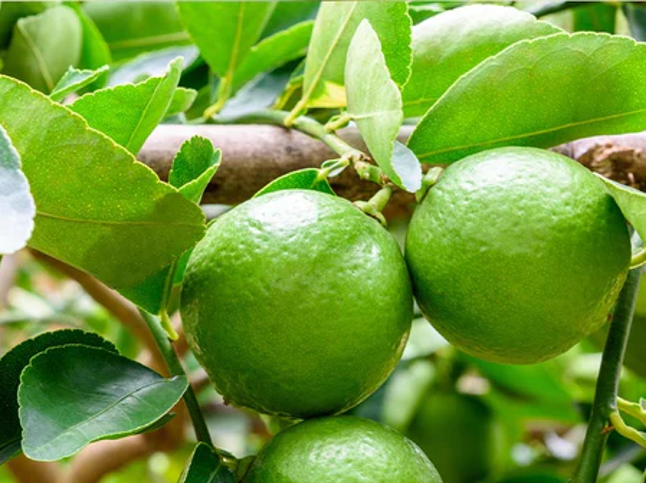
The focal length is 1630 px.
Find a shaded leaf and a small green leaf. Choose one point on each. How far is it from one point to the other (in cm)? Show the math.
Shaded leaf: pixel (88, 400), depth: about 33.4 cm
Small green leaf: pixel (379, 108), depth: about 32.4 cm
Difference across the image: about 8.3 cm
Depth difference = 33.4 - 32.4 = 1.0 cm
Straight-line distance = sqrt(difference across the image^2 + depth difference^2) = sqrt(8.3^2 + 1.0^2) = 8.4 cm
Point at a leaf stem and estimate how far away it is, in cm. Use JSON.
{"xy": [179, 371], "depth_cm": 35.3}
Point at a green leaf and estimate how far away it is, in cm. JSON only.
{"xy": [81, 183], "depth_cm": 31.4}
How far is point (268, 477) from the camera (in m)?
0.342
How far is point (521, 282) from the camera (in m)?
0.330
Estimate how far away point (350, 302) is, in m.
0.331
